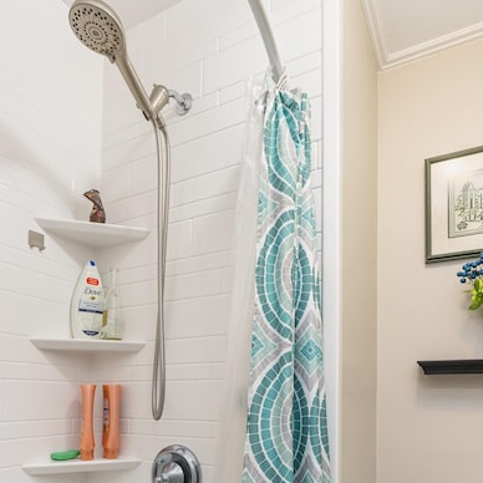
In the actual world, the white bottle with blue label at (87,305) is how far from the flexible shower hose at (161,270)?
roughly 0.28 metres
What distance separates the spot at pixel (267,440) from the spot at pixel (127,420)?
My estimate is 0.65 metres.
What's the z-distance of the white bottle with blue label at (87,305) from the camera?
Estimated at 1.94 metres.
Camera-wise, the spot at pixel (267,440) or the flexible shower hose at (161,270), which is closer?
Going with the spot at pixel (267,440).
